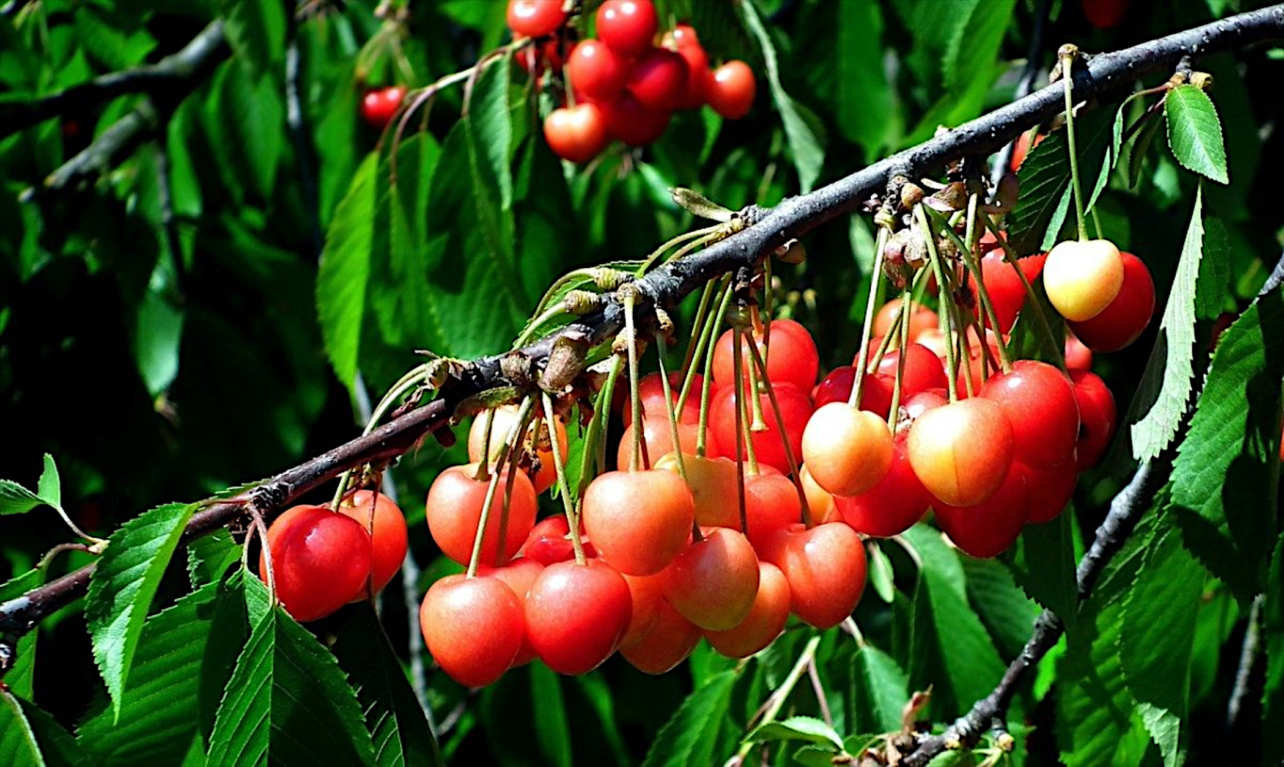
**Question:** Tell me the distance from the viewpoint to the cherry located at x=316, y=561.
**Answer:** about 14.5 inches

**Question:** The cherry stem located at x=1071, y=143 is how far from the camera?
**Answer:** about 15.1 inches

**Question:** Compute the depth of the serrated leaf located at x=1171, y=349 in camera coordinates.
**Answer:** about 15.2 inches

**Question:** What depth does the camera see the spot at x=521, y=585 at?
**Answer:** about 14.3 inches

